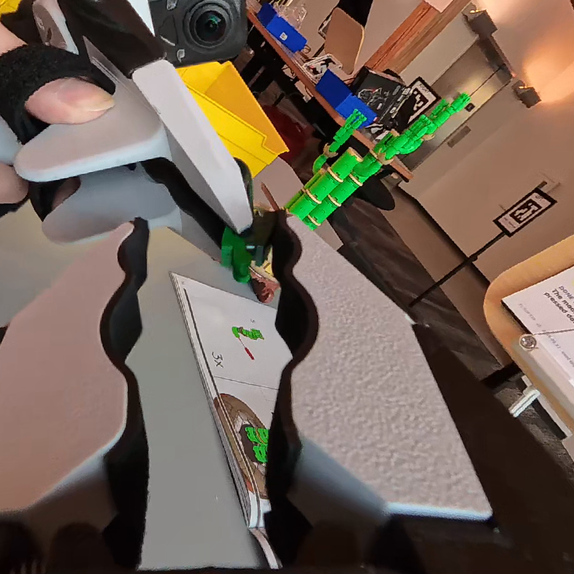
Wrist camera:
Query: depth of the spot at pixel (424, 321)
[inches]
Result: 151.1 inches.
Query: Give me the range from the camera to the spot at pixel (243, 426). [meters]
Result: 0.325 meters.
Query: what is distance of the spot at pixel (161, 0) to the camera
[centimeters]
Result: 22.6 centimeters.
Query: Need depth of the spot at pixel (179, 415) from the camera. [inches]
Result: 11.7 inches.
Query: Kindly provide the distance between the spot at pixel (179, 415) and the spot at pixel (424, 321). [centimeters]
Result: 369.3 centimeters.
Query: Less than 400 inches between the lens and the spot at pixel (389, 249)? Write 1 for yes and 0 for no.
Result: 1
